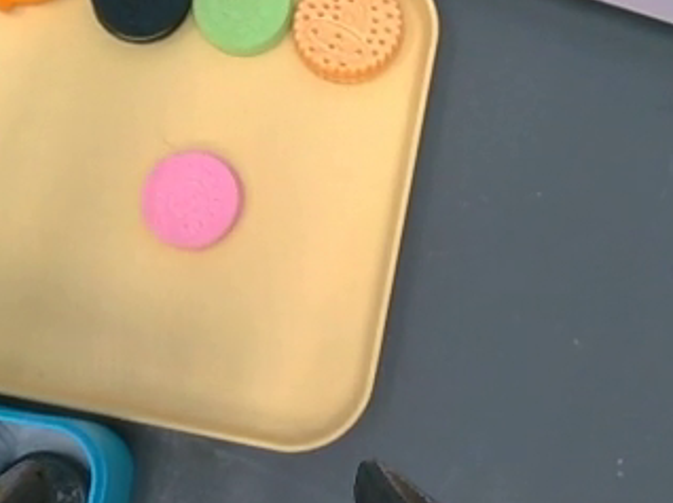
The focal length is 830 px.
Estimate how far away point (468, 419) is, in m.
0.355
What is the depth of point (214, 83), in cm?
37.6
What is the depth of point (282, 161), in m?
0.370
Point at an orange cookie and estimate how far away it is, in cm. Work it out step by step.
Location: (346, 22)
Edge pixels: (293, 27), (403, 27)
Size in pixels = 403 − 293 = 110 px
True size ≈ 4.8 cm
Depth = focal length × true size / size in pixels = 830 × 4.8 / 110 = 36.2 cm
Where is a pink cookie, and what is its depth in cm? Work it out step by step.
Location: (191, 193)
Edge pixels: (142, 200), (240, 200)
Size in pixels = 240 − 142 = 98 px
True size ≈ 4.4 cm
Depth = focal length × true size / size in pixels = 830 × 4.4 / 98 = 37.3 cm
